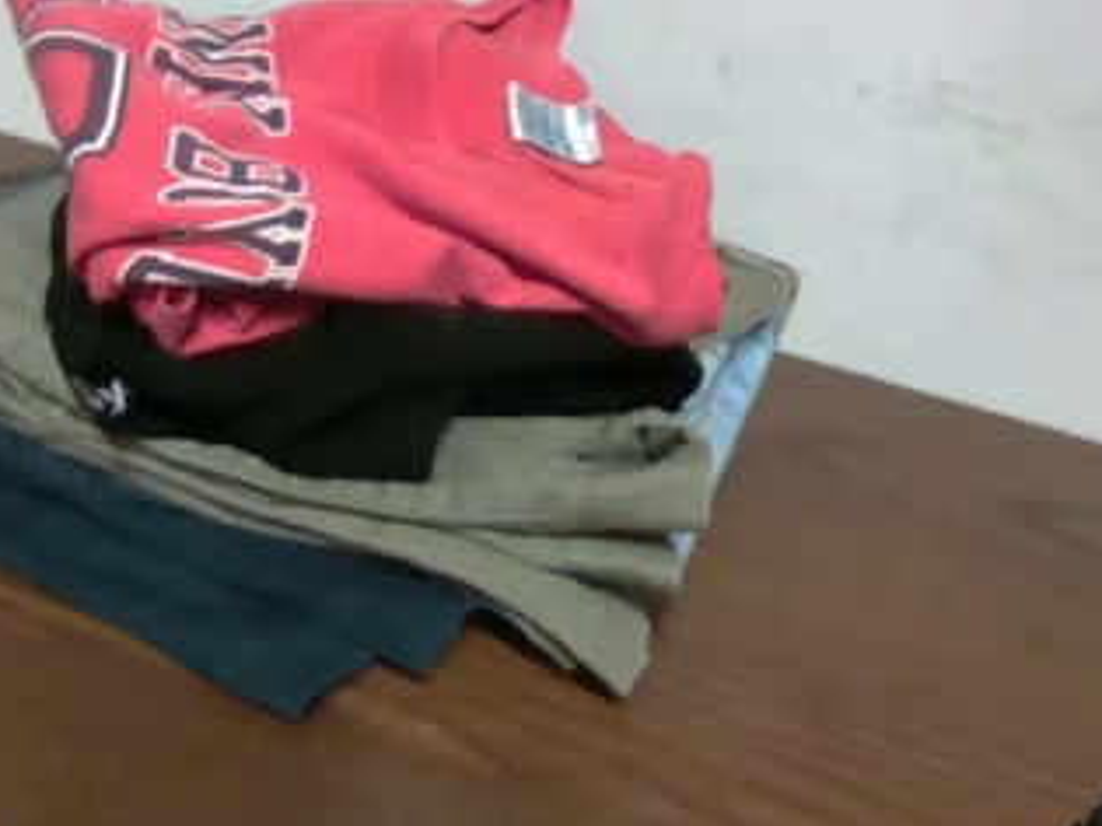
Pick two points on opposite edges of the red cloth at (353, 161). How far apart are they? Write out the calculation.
True span ≈ 21.4 cm
Edges: (68, 161), (701, 161)
Span in pixels = 701 − 68 = 633 px
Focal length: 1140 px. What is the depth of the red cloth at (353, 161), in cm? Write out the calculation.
Distance from the camera = focal length × true span / span in pixels = 1140 × 21.4 / 633 = 38.5 cm
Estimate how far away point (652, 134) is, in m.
0.563
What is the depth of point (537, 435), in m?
0.363
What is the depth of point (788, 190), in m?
0.566
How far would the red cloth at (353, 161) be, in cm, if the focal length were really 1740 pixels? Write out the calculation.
Distance from the camera = focal length × true span / span in pixels = 1740 × 21.4 / 633 = 58.8 cm
